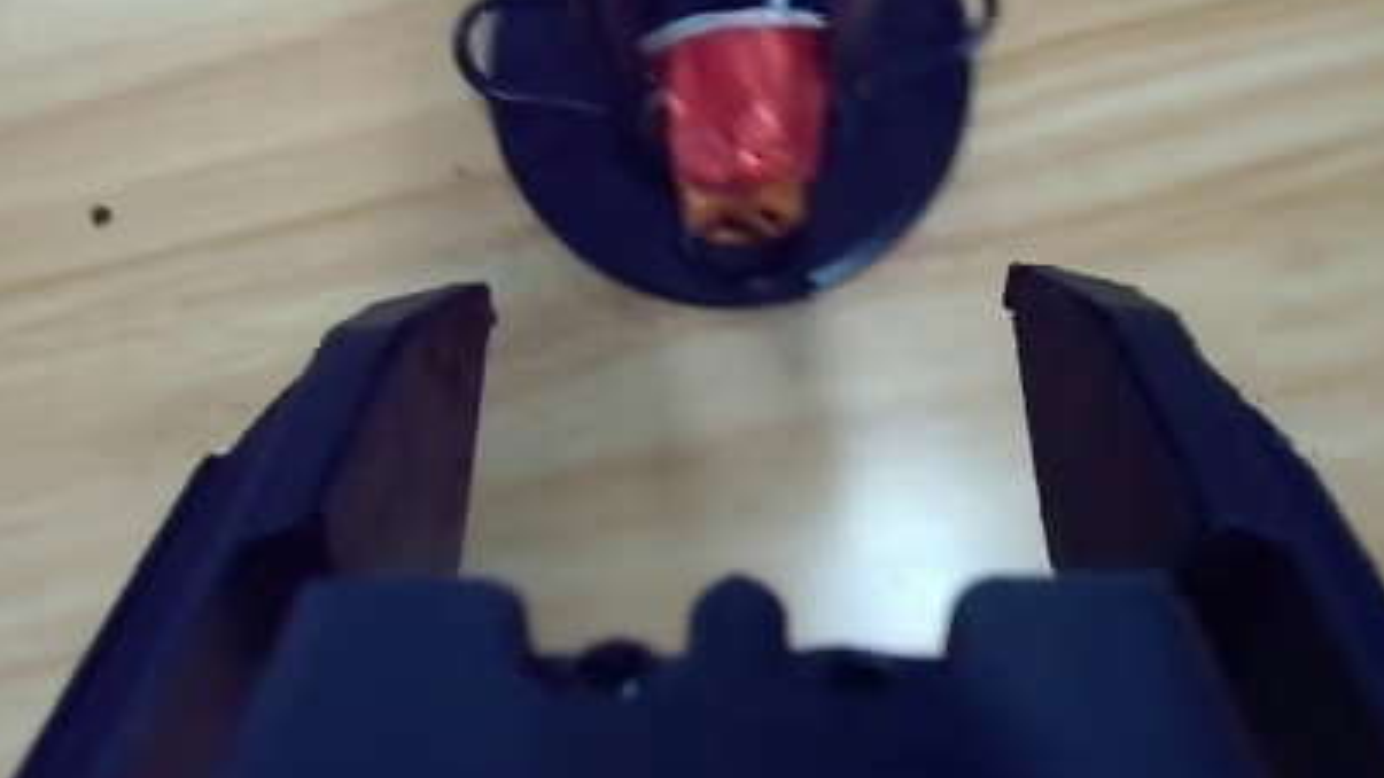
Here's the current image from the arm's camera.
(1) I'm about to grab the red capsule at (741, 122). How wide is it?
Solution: 3.1 cm.
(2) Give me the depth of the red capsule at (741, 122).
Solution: 18.1 cm.
